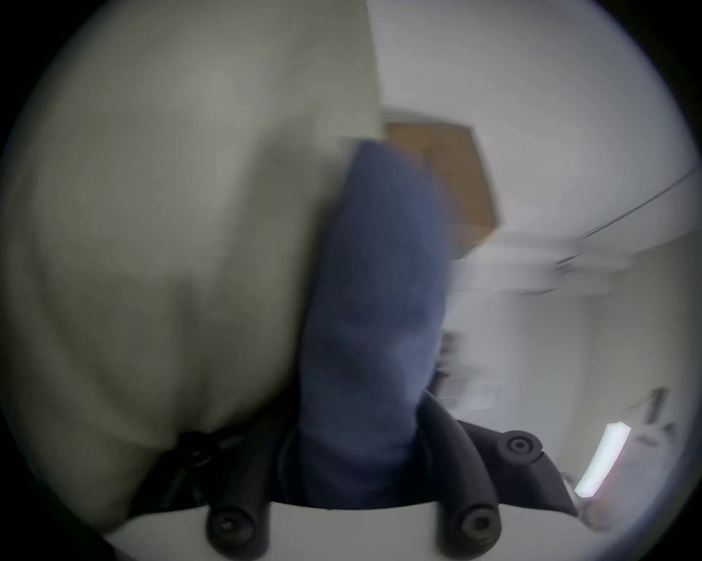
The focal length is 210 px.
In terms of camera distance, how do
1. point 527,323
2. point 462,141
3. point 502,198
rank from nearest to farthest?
point 462,141 → point 502,198 → point 527,323

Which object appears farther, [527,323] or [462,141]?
[527,323]

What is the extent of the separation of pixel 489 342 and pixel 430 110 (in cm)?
303.1

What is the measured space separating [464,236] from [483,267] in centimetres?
258.0

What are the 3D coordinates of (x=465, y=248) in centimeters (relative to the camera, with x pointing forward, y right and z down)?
(96.1, 59.0, -16.9)

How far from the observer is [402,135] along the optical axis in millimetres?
853

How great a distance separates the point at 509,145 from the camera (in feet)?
2.597

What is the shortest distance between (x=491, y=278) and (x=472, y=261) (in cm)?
50.7

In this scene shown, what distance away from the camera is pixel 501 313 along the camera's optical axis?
265.5cm

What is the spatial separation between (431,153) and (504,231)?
5.634ft

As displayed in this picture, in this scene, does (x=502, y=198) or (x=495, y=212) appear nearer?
(x=495, y=212)

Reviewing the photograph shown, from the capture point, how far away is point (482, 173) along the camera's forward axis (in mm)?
765

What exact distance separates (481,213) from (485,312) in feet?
8.492

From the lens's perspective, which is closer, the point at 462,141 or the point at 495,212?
the point at 495,212

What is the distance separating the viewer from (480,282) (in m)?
2.847

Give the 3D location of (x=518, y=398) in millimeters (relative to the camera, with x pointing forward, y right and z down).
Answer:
(2200, 2595, 1819)

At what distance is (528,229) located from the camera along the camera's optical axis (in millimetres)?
1680

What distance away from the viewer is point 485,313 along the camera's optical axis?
2713 mm

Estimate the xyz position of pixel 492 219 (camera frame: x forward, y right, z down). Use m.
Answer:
(0.717, 0.589, -0.261)

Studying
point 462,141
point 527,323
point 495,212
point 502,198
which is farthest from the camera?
point 527,323

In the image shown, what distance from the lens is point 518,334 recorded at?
2.499 meters

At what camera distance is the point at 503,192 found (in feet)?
4.070

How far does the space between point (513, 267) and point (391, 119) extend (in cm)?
315.3
